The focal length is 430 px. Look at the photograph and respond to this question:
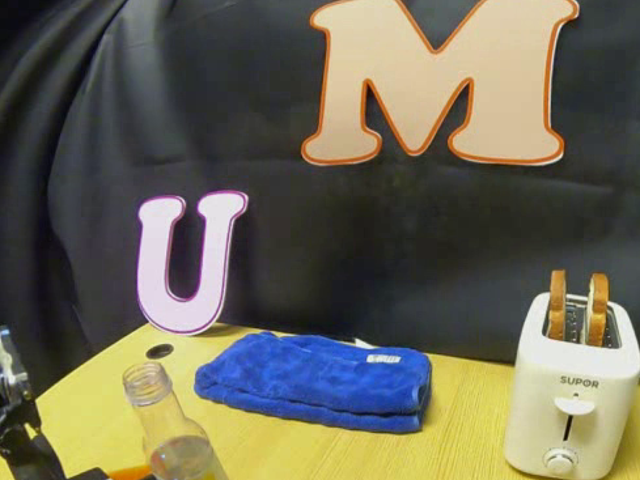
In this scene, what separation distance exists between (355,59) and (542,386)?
614 mm

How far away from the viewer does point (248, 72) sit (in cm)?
77.9

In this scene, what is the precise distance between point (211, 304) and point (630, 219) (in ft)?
2.512

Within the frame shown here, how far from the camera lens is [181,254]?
972 millimetres

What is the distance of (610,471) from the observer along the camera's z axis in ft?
1.007

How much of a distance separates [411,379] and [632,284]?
354mm

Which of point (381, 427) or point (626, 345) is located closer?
point (626, 345)

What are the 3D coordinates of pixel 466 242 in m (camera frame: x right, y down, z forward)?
(0.221, 0.003, 0.616)

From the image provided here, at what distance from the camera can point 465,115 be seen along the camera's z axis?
1.900ft

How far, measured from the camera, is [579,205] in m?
0.510

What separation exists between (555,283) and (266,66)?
2.224 feet

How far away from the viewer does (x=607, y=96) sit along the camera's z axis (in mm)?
461

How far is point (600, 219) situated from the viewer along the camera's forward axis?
493mm

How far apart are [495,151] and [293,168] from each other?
34.9 cm

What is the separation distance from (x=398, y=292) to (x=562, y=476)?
1.424ft

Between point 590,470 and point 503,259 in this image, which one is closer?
point 590,470

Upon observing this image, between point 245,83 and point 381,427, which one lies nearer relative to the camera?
point 381,427

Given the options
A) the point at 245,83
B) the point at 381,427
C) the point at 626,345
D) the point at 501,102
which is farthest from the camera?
the point at 245,83

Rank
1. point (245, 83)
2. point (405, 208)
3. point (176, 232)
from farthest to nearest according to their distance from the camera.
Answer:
1. point (176, 232)
2. point (245, 83)
3. point (405, 208)

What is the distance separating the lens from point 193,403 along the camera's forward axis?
595mm

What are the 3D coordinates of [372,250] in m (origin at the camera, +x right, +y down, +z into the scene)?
(0.088, 0.021, 0.706)

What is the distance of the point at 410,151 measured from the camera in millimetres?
632

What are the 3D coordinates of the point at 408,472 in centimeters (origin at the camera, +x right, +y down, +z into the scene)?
(7.8, 28.2, 38.8)
